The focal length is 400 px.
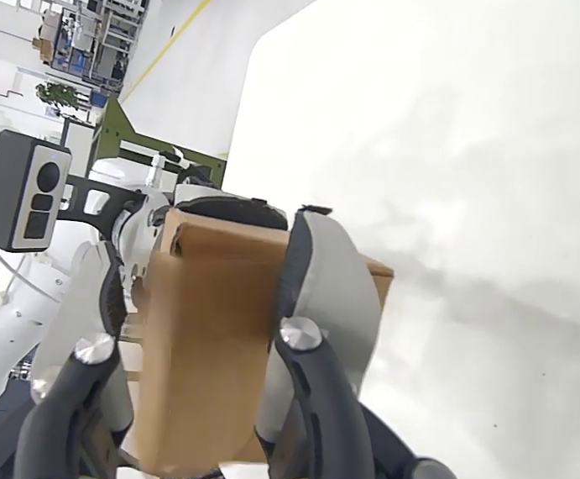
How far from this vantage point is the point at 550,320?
24.0 cm

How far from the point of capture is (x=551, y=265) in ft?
0.805

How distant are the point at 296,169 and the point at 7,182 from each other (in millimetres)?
333

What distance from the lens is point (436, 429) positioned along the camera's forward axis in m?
0.280

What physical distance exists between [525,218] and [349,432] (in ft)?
0.771

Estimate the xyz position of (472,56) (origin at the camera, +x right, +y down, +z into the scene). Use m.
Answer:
(0.131, -0.132, 0.316)

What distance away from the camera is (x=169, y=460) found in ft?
0.418

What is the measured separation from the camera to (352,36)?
1.454 feet

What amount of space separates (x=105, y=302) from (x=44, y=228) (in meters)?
0.156

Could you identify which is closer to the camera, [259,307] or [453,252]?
[259,307]

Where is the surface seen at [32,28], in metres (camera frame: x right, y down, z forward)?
(-3.058, -2.532, 4.273)

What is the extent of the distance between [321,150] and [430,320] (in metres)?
0.223

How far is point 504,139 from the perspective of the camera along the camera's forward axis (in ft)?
0.931

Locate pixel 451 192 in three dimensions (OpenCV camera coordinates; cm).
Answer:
(11.2, -3.2, 31.0)

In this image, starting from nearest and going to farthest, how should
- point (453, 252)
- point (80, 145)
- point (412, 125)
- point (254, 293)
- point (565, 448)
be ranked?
point (254, 293)
point (565, 448)
point (453, 252)
point (412, 125)
point (80, 145)

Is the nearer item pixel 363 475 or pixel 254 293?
pixel 363 475

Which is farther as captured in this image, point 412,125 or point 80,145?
point 80,145

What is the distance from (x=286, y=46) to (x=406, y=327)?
426mm

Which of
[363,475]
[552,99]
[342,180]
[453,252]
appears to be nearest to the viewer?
[363,475]

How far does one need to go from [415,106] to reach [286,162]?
18.7 cm

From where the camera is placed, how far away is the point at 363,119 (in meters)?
0.404

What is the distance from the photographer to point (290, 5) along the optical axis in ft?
6.244

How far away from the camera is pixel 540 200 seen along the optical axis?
25.7cm
